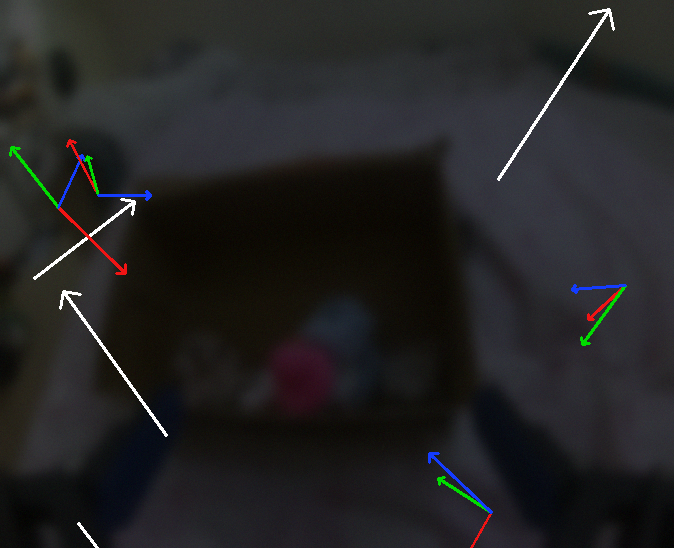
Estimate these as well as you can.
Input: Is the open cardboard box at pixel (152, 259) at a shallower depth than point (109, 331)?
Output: Nope.
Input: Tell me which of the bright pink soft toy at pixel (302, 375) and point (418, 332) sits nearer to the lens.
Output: The bright pink soft toy at pixel (302, 375).
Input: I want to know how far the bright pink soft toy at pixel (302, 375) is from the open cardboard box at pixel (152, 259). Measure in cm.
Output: About 20.8 cm.
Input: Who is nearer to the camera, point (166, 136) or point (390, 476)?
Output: Point (390, 476).
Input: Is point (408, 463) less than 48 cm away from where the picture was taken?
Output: Yep.
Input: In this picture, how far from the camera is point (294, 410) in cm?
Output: About 22.0 cm.
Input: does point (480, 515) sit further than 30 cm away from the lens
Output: Nope.
